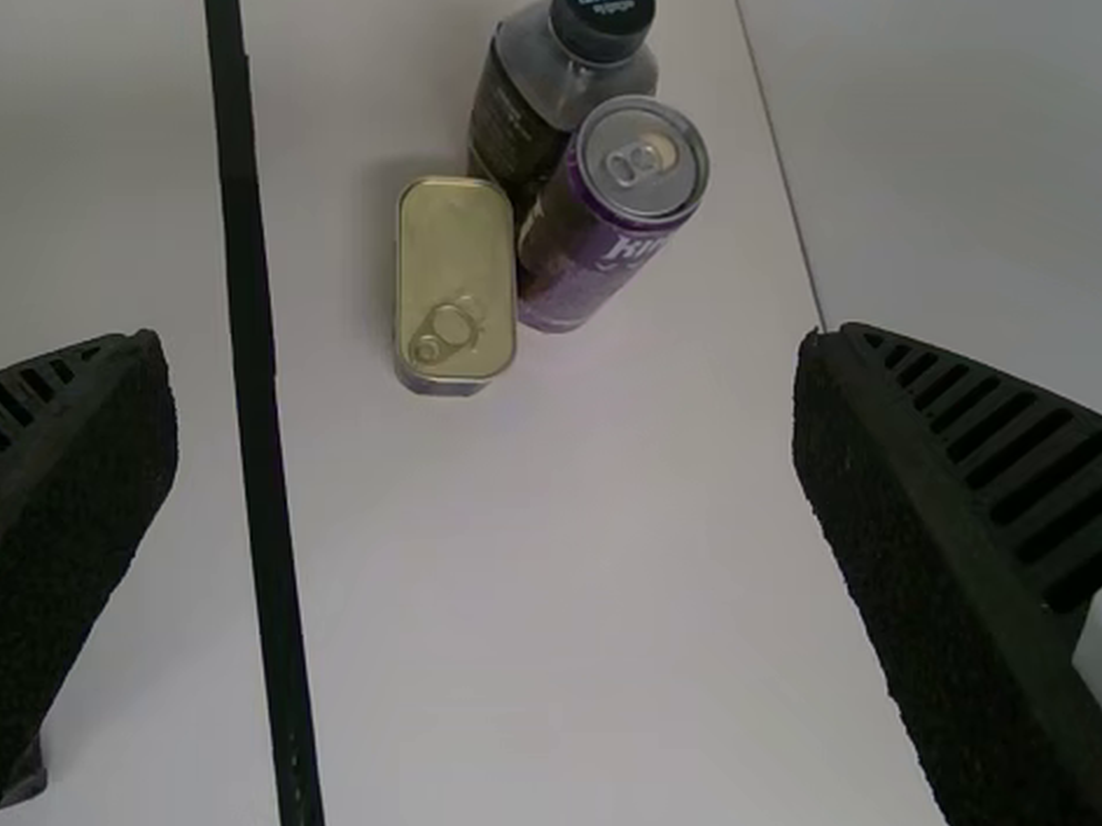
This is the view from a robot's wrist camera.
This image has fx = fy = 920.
the bottle at <563, 78> z-depth (centimetres):
38.0
the tin at <454, 264> distance to camera (centimetres):
43.4
the can at <610, 218> camera distance (centimetres):
35.0
the tin at <454, 264> breadth (centimetres):
5.6
the tin at <454, 264> tip-to-tip length (centimetres):
10.0
